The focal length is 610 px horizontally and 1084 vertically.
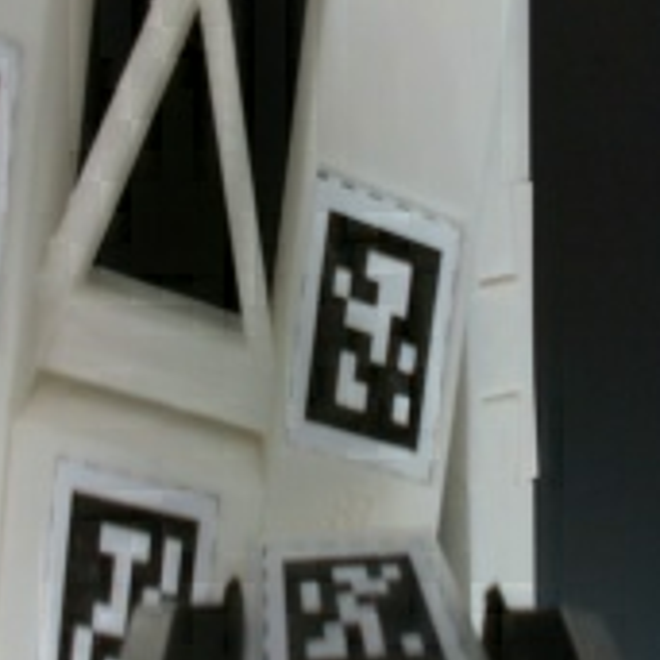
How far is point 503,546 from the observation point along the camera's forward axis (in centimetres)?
18.8

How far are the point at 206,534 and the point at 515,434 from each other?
0.114 metres

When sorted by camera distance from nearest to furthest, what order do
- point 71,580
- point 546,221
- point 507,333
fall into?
1. point 71,580
2. point 507,333
3. point 546,221

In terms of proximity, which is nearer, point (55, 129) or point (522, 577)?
point (55, 129)

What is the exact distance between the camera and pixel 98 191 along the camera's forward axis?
10.0cm

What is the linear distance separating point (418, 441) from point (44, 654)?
0.209ft

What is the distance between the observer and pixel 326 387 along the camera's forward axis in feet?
0.332

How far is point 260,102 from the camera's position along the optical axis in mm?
187

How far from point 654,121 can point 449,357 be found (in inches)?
5.70

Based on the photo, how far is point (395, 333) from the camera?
0.102 m

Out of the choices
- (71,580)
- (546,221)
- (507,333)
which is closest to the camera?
(71,580)

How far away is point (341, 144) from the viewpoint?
0.322 ft

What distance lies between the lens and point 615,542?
22.0cm

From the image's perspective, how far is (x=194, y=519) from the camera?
0.328 ft

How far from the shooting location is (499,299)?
18.0cm

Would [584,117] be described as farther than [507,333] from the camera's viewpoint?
Yes

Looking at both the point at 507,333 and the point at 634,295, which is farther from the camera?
the point at 634,295

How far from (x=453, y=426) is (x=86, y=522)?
0.121 metres

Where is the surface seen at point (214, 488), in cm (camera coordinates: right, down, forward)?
(-1.9, 1.5, 10.0)

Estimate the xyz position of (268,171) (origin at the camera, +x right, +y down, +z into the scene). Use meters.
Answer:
(-0.019, -0.028, 0.189)

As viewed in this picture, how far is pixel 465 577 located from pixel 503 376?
0.123 feet

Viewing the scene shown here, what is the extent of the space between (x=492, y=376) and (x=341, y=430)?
9.3 cm

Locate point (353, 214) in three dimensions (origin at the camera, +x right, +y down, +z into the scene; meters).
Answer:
(0.004, -0.011, 0.099)
